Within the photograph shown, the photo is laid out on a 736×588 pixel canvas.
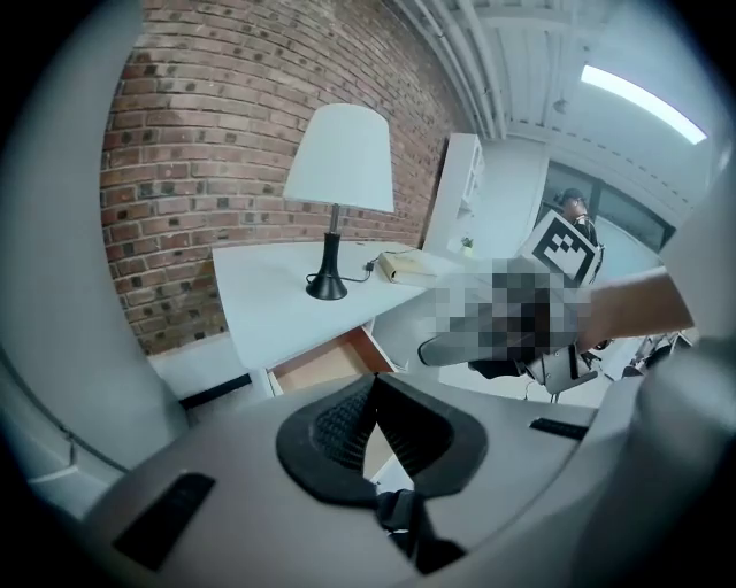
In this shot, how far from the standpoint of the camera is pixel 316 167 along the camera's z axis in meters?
0.221

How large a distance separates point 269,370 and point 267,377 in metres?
0.021

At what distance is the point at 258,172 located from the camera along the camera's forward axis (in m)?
0.515

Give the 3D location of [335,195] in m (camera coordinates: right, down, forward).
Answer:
(-0.051, -0.140, 0.229)

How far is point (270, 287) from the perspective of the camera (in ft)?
1.200

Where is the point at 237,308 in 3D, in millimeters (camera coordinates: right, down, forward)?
(-245, 29, 274)

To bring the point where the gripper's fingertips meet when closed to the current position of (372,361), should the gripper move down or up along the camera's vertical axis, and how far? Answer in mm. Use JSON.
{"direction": "down", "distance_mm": 160}

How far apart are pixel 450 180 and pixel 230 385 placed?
229.8 centimetres

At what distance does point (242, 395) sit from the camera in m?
0.722

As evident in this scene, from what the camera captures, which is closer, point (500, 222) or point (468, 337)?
point (468, 337)

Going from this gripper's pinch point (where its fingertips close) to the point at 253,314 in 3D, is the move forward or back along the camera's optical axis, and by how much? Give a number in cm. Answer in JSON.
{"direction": "forward", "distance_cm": 16.3}

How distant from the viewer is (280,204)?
0.642m

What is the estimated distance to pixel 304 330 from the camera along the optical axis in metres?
0.273

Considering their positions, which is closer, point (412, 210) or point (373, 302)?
point (373, 302)

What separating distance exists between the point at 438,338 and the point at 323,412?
0.394 feet

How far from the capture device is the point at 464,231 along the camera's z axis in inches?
81.22

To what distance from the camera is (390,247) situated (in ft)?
3.640

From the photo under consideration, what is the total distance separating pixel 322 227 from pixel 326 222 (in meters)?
0.036

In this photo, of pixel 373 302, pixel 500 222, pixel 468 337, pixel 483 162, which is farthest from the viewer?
pixel 500 222

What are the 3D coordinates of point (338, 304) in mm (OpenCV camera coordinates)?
(-67, 26, 361)

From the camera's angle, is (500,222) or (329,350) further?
(500,222)

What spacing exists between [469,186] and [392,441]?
2081 millimetres

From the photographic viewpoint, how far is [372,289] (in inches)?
18.16

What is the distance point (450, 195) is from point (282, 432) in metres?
1.912

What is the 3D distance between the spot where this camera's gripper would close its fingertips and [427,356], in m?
0.069

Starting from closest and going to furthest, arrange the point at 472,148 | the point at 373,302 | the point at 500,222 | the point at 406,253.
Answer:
the point at 373,302 → the point at 406,253 → the point at 472,148 → the point at 500,222

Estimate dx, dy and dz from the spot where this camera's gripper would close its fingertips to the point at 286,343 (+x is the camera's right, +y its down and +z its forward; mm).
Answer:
(-132, 23, 128)
